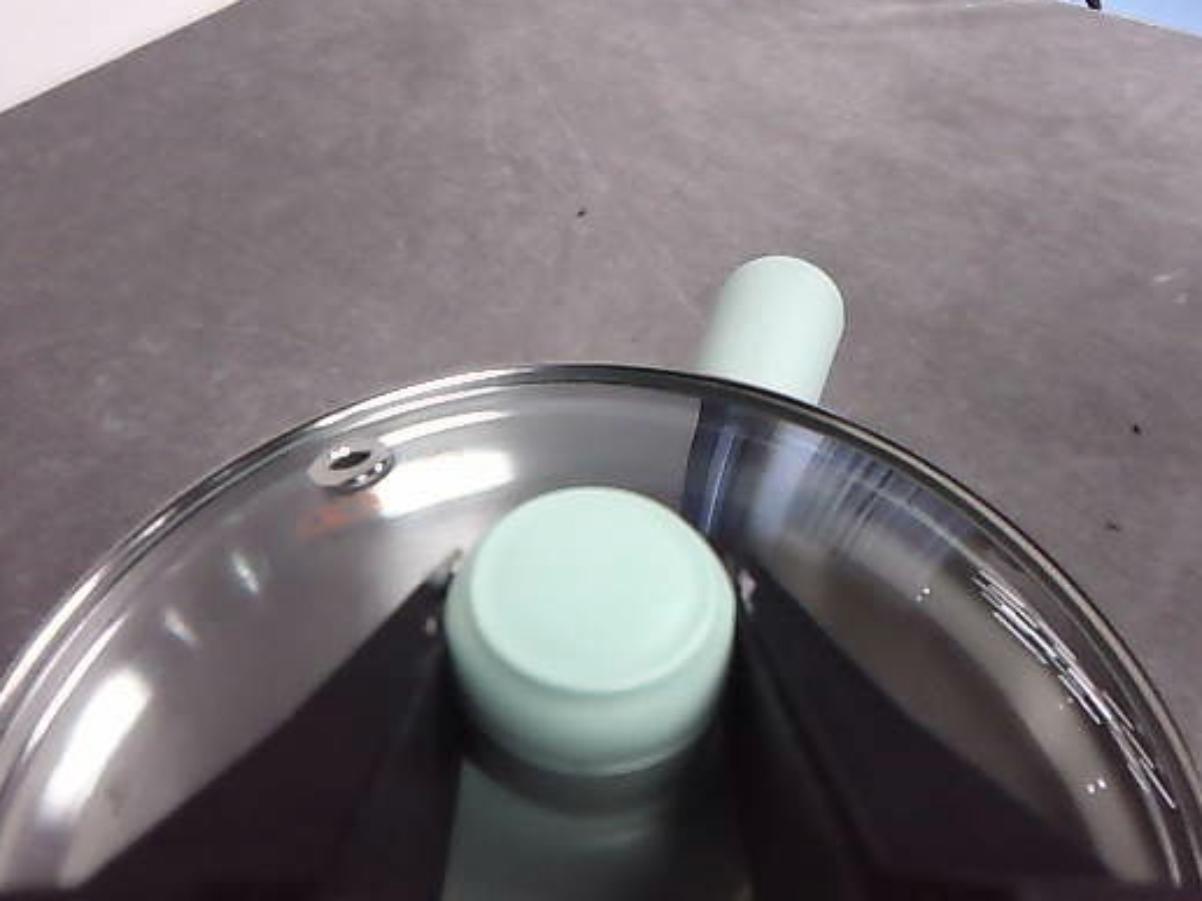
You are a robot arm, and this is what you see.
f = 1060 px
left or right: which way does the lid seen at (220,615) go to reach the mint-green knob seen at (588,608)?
Right.
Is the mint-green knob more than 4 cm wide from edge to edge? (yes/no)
No.
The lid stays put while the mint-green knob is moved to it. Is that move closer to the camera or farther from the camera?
Farther.
